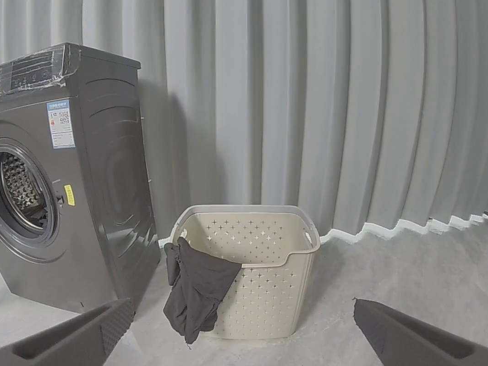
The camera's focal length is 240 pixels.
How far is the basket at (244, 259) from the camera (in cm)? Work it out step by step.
Actual span ≈ 42.2 cm
Edge pixels: (243, 339), (245, 205)
Apparent span = √((245 - 243)² + (339 - 205)²) = 134 px
Distance from the camera = focal length × actual span / apparent span = 240 × 42.2 / 134 = 75.6 cm
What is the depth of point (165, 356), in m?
0.60
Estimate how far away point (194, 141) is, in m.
1.02
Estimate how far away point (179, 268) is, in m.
0.55
